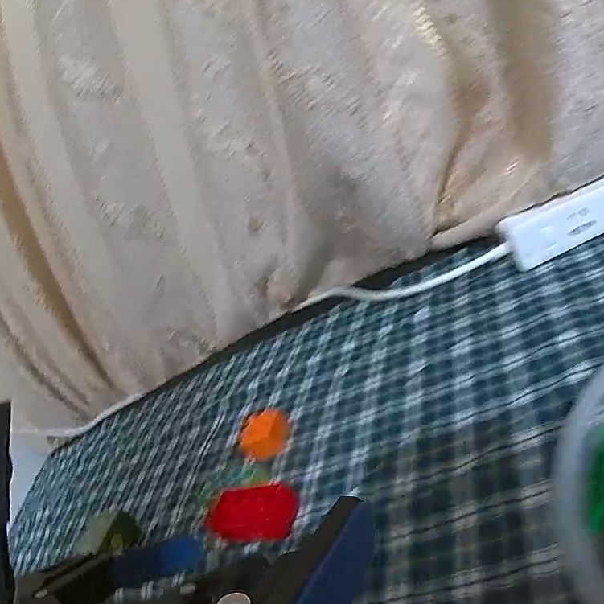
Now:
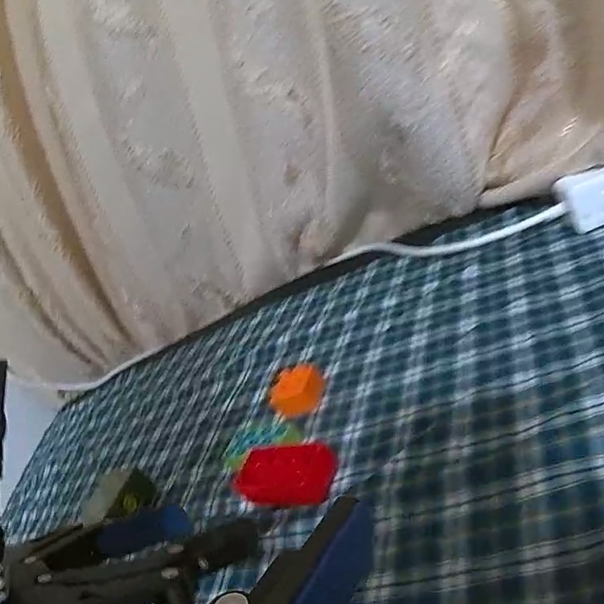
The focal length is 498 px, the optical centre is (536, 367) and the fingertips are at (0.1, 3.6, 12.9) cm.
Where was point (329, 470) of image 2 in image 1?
[291, 508]
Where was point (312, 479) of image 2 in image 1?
[276, 516]
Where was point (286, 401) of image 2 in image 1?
[254, 445]
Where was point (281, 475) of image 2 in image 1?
[248, 514]
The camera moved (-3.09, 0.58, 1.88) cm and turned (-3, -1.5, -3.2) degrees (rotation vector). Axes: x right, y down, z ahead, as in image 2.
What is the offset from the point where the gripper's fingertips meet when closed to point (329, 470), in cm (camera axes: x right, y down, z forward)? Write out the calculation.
In image 1: (291, 508)
Lens distortion: too large to triangulate
Estimated depth: about 26.3 cm
Right of the camera: about -11.8 cm
Down from the camera: about 5.9 cm
From the fingertips = (right, down, depth) - fingertips = (-11.8, 5.9, 26.3) - (0.1, 3.6, 12.9) = (-11.9, 2.3, 13.4) cm
Between the fingers? no
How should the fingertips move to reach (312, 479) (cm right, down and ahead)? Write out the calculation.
In image 1: (276, 516)
Lens distortion: too large to triangulate
Estimated depth: about 24.9 cm
Right of the camera: about -12.3 cm
Down from the camera: about 6.1 cm
From the fingertips = (right, down, depth) - fingertips = (-12.3, 6.1, 24.9) - (0.1, 3.6, 12.9) = (-12.4, 2.5, 12.0) cm
Between the fingers? no
